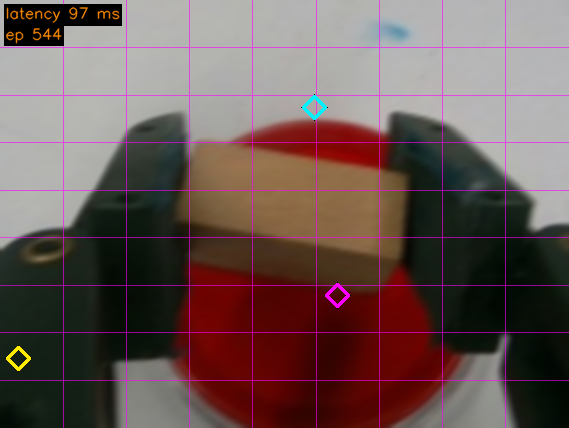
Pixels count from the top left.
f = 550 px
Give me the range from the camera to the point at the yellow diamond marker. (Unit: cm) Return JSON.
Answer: {"value_cm": 5.3}
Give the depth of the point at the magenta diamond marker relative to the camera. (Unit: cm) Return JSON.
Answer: {"value_cm": 12.5}
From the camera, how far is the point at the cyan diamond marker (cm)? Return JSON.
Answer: {"value_cm": 16.0}
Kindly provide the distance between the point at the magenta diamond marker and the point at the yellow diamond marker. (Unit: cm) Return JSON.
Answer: {"value_cm": 8.2}
